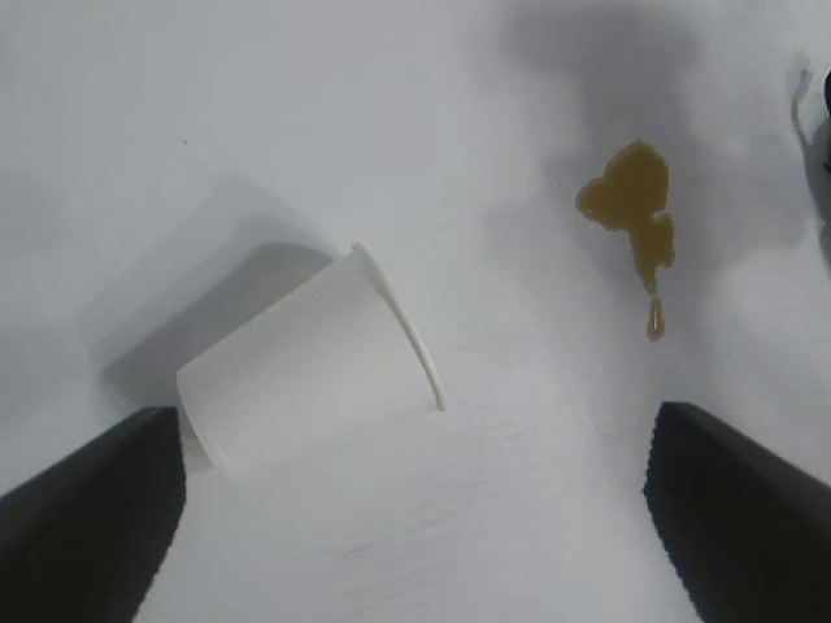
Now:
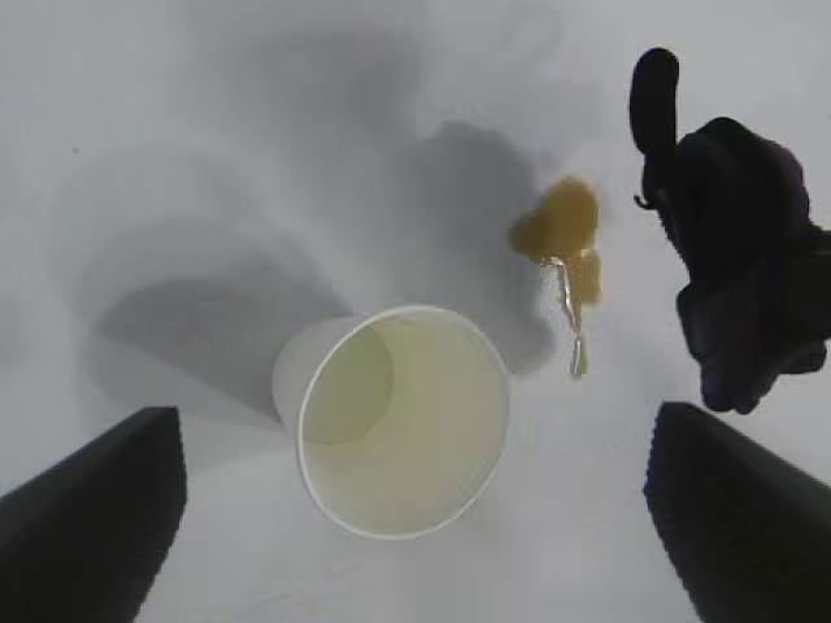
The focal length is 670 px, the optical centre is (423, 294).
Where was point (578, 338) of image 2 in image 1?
[654, 300]
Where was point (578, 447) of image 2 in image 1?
hidden
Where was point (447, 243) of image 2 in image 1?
[518, 212]
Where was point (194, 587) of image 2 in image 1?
[300, 531]
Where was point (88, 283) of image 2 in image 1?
[199, 259]
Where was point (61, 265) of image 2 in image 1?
[175, 244]
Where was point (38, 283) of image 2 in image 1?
[157, 260]
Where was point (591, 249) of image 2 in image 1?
[663, 213]
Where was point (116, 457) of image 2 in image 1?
on the gripper
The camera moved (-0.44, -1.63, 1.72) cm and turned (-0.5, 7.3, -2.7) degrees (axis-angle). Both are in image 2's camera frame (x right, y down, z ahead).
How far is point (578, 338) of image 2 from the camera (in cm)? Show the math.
Same point in image 1: (654, 300)
Lens distortion: small
Corrected for the turn = (654, 300) rotated by (0.5, -7.3, 2.7) degrees = (562, 303)
Disparity in y = 303 - 338 = -35 px
Pixels from centre = 303 - 294 = 9 px
Depth = (focal length * move down - pixels from centre * move ahead) / disparity = (670 * (-1.63) - 9 * 1.72) / (-35) = (-1092.1 - 15.48) / (-35) = -1107.58 / (-35) = 31.6 cm
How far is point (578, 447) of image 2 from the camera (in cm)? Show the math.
Same point in image 1: hidden, so can't triangulate
Depth ≈ 32.2 cm
